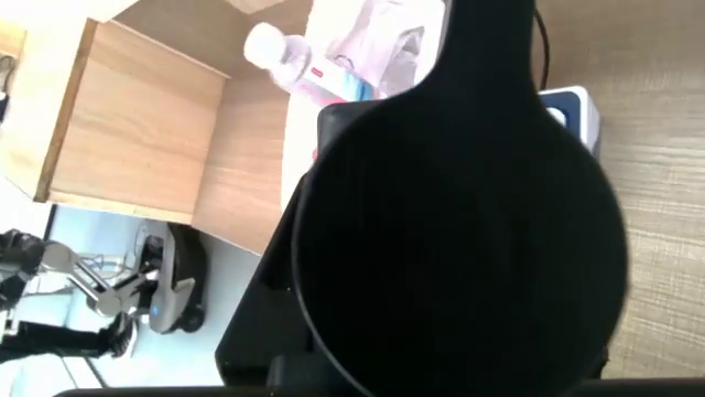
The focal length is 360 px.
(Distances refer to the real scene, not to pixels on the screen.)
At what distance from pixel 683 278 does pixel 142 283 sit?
2.25m

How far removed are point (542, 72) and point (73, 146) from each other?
0.73 metres

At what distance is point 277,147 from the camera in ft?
2.04

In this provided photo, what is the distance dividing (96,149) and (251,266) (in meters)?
1.17

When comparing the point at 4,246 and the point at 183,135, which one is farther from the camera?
the point at 4,246

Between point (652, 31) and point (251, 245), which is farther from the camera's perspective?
point (251, 245)

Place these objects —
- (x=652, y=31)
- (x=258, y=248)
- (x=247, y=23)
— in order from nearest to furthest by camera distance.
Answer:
(x=652, y=31)
(x=258, y=248)
(x=247, y=23)

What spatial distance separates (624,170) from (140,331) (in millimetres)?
2911

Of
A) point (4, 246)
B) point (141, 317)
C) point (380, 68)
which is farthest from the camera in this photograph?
point (141, 317)

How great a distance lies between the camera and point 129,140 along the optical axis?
679 mm

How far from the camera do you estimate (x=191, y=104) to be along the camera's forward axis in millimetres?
752

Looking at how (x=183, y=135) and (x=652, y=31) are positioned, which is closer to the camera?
(x=652, y=31)

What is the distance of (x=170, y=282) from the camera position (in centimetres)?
183.9

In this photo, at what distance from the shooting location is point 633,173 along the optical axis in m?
0.30

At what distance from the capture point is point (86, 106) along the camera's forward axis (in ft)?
2.04

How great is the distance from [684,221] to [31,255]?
6.206ft

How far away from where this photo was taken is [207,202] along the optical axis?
0.75 meters

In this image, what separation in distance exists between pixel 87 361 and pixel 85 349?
621 mm

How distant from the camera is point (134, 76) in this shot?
0.67 m

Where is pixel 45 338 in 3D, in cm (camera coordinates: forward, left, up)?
(220.2, 192.1, -88.4)

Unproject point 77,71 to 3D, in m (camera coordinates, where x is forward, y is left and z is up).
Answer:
(0.604, 0.471, 0.214)

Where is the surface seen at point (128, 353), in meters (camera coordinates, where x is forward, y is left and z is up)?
(2.538, 1.616, -1.127)

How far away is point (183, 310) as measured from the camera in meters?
1.89
